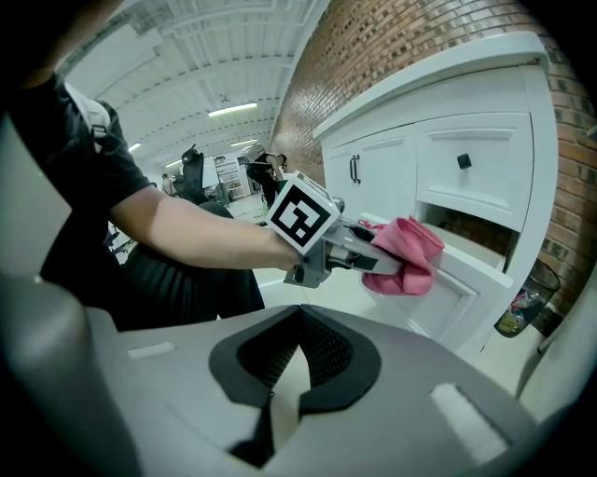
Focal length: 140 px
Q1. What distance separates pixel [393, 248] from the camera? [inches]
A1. 5.9 inches

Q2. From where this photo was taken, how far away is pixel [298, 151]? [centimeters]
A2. 260.8 centimeters

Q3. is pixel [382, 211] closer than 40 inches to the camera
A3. Yep

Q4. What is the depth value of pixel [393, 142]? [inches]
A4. 13.8 inches

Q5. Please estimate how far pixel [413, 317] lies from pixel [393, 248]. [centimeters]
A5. 18.5 centimeters

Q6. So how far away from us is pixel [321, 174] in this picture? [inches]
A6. 76.4 inches

